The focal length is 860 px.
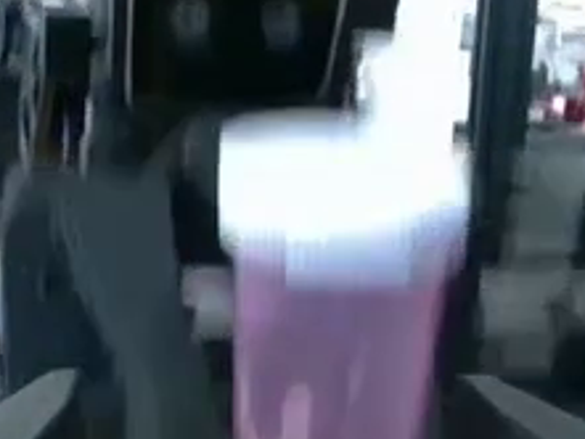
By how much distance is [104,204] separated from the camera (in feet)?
0.540

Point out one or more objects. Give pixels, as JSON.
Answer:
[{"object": "bottle", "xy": [334, 419]}]

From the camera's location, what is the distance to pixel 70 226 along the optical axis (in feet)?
0.530

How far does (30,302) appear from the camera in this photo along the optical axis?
0.160 m

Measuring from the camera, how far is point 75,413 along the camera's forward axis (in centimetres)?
9.2
